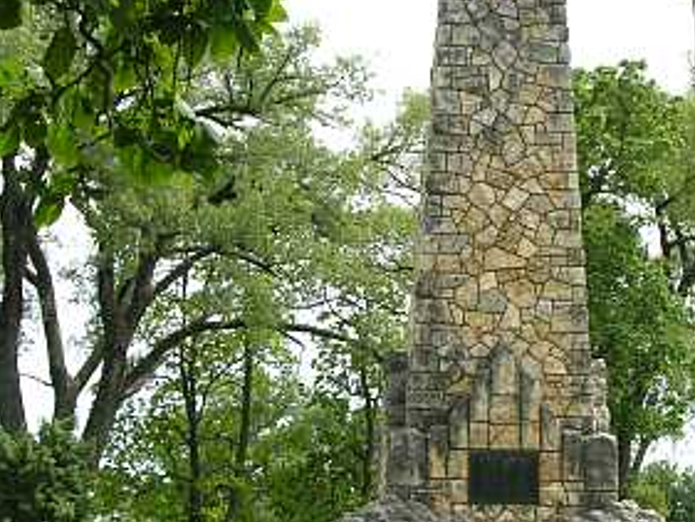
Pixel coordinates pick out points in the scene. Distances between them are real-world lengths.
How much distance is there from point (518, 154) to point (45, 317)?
61.3 ft

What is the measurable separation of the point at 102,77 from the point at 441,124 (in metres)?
16.8

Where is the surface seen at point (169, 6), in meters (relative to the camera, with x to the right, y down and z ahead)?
(-0.62, -0.90, 5.94)

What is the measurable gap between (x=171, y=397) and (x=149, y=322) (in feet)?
17.6

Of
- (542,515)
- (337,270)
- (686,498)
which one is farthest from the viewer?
(686,498)

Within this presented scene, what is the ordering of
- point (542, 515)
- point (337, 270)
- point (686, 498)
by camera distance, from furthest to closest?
point (686, 498) > point (337, 270) > point (542, 515)

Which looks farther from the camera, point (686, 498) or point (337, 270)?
point (686, 498)

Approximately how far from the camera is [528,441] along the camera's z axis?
21732 mm

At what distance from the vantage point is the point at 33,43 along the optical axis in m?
33.9

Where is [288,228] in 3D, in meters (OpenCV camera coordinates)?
(-1.32, -0.72, 37.43)

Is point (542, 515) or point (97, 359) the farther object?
point (97, 359)

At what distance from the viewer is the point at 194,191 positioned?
37.7 meters

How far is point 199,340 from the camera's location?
1886 inches

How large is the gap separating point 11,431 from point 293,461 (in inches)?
523

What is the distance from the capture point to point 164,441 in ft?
163

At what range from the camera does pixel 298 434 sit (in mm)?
48519

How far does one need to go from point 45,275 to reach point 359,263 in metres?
7.26

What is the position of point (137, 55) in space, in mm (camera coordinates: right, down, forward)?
(-741, -727, 5979)

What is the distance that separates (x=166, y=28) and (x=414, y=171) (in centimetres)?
3669

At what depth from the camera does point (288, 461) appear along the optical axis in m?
49.0

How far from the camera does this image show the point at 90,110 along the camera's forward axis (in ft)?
20.2

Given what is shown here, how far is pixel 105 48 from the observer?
616 centimetres

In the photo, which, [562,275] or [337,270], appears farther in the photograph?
[337,270]
